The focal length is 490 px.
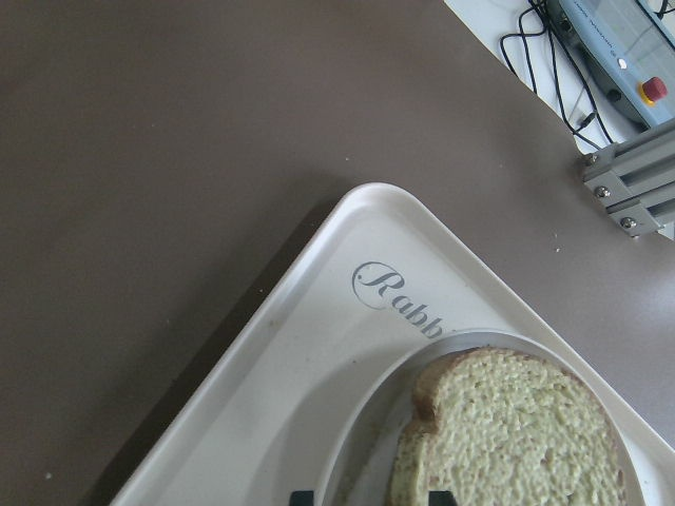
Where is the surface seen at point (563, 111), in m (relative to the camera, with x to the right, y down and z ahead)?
(0.268, -0.172, 0.583)

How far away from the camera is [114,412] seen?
0.578 ft

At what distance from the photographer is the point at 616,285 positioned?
0.348 m

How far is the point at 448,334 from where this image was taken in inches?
10.02

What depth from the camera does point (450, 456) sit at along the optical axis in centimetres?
18.3

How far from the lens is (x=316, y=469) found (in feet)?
0.672

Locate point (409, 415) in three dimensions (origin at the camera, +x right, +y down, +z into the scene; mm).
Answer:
(29, 65, 200)

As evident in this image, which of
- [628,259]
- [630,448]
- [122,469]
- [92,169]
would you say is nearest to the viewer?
[122,469]

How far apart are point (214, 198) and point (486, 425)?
5.86 inches

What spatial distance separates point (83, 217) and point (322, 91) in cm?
14.0

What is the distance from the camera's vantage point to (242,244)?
8.61 inches

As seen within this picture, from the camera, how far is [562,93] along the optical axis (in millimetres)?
596

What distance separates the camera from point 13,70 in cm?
19.3

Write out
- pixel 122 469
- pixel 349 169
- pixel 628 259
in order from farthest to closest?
pixel 628 259 → pixel 349 169 → pixel 122 469

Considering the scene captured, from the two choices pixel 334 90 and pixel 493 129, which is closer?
pixel 334 90

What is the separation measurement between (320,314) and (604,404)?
0.650ft

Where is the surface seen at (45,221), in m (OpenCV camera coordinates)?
(-0.110, -0.013, 0.184)

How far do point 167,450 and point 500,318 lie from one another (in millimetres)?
190

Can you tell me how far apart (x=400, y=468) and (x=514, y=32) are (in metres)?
0.562

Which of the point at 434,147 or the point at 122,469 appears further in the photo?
the point at 434,147

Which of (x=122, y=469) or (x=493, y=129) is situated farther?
(x=493, y=129)

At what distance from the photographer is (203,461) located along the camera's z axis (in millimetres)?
184

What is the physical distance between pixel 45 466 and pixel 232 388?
6.7 cm
